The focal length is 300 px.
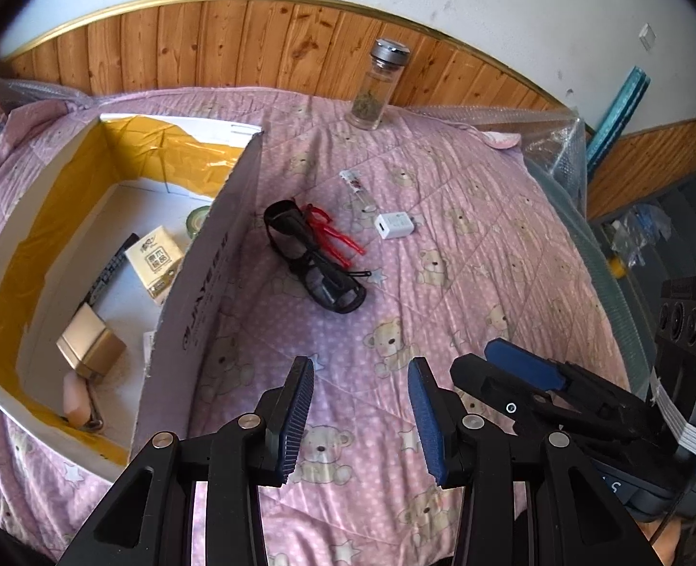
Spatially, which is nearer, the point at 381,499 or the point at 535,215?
the point at 381,499

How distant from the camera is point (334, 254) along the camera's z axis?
0.342 metres

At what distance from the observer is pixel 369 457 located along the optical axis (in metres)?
0.241

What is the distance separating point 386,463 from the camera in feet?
0.794

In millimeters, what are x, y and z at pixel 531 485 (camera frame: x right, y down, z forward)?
(52, 57, 58)

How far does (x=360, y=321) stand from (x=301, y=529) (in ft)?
0.721

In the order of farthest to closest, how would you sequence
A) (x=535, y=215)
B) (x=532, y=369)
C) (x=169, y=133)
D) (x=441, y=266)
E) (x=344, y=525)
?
(x=535, y=215) → (x=441, y=266) → (x=169, y=133) → (x=344, y=525) → (x=532, y=369)

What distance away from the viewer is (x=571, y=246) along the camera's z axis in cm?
55.1

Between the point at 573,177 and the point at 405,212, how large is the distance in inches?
31.08

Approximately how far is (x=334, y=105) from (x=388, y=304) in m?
0.465

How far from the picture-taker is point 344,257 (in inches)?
13.82

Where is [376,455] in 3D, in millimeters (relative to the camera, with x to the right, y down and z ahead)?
(26, 161, 243)

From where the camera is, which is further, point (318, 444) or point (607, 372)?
point (607, 372)

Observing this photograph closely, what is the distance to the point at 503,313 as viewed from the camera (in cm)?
38.1

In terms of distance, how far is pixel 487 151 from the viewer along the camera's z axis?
0.662 meters

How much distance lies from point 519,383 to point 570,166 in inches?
39.04

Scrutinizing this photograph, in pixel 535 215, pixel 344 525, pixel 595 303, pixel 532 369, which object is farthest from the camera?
pixel 535 215

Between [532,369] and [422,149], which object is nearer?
[532,369]

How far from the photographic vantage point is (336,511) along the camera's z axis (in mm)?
207

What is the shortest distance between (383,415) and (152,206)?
365 mm

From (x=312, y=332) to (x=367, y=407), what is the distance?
92 mm

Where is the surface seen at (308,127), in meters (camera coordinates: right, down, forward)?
(-0.071, -0.275, 0.475)

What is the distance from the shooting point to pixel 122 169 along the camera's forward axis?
28.6cm
